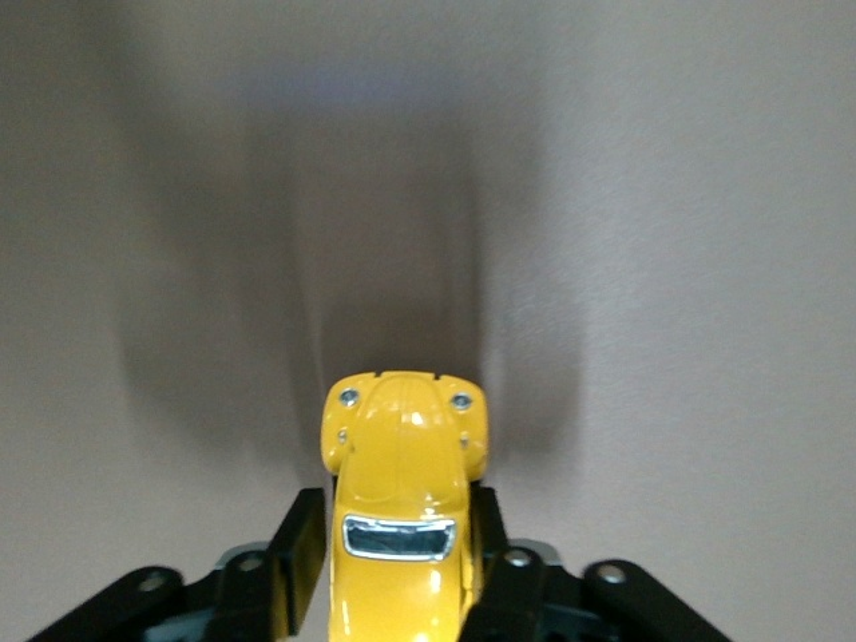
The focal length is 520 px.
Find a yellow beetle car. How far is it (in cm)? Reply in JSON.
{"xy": [403, 434], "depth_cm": 13.2}
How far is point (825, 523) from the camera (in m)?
0.15
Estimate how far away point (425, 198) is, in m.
0.14
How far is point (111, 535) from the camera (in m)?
0.17
